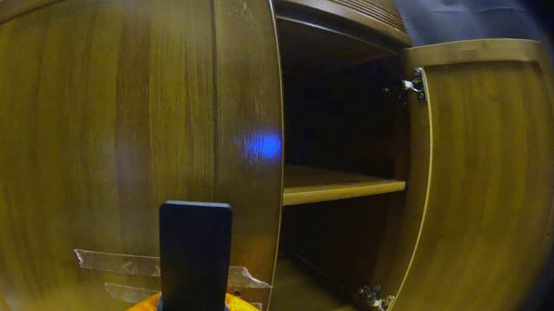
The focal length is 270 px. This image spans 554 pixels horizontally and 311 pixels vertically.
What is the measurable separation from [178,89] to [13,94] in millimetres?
128

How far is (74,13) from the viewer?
124mm

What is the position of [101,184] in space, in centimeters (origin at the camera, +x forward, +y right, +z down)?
(14.0, -10.9, 1.9)

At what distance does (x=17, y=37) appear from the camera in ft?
0.360

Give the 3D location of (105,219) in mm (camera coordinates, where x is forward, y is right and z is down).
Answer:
(141, -109, 47)

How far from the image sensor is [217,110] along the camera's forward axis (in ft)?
0.494

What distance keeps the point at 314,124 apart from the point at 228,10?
1.511 ft

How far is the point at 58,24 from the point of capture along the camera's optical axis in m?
0.121

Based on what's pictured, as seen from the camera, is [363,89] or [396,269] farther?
[363,89]

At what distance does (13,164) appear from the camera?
0.119 m

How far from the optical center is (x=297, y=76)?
0.603 meters

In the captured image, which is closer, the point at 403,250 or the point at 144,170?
the point at 144,170

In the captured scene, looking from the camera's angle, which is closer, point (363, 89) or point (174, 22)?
point (174, 22)

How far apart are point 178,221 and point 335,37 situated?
13.16 inches

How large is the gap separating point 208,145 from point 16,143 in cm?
14.2

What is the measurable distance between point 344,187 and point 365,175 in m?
0.156

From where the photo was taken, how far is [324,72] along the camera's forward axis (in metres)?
0.542

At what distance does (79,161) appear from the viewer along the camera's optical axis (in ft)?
0.442

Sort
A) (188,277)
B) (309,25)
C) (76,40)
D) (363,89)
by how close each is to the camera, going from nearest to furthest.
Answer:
(188,277)
(76,40)
(309,25)
(363,89)

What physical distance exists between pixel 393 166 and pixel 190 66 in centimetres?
35.2

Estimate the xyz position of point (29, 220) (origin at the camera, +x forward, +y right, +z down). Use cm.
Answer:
(12.5, -17.6, 5.2)

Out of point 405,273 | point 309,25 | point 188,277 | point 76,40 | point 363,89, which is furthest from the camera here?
point 363,89

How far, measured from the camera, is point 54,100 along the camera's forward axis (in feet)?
0.416
